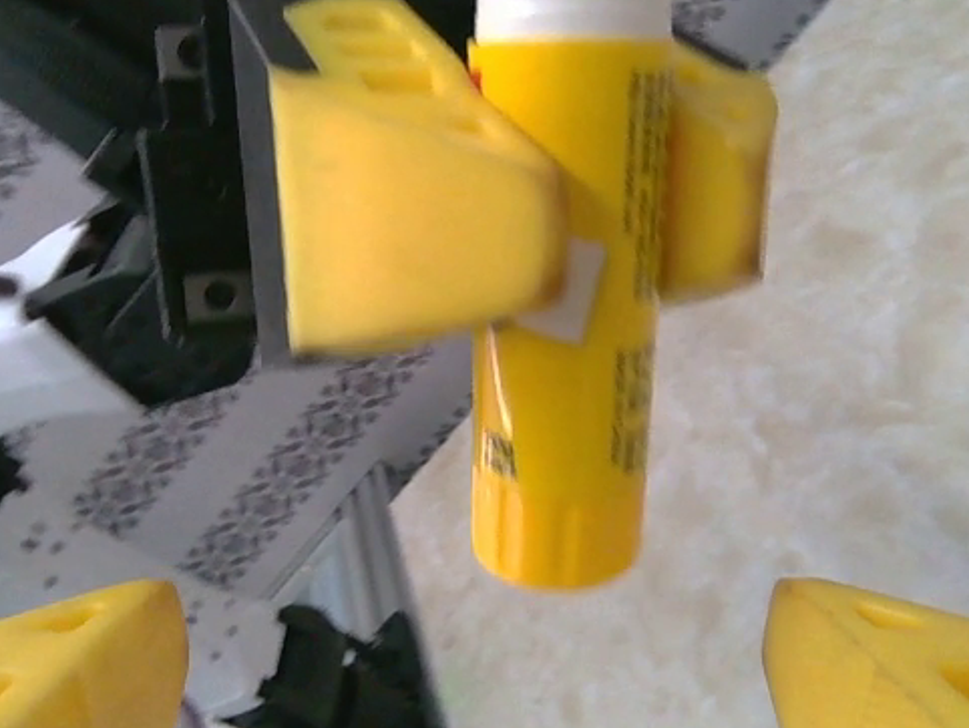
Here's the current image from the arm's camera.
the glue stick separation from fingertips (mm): 66
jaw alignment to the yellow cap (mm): right 8 / up 1
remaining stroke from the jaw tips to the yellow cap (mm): 12
